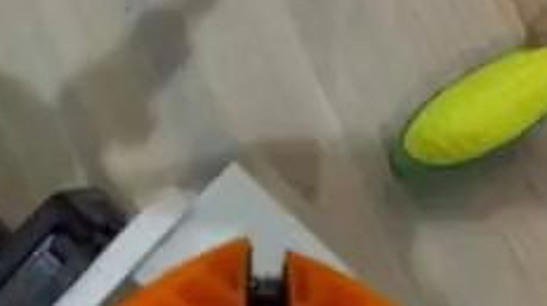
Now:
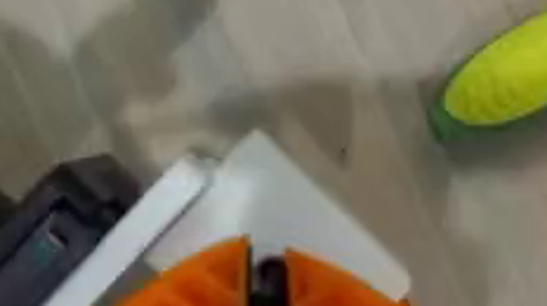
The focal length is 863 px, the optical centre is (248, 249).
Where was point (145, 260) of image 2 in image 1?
[134, 277]
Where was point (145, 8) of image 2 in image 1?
[125, 57]
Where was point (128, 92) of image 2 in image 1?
[109, 136]
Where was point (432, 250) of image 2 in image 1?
[395, 282]
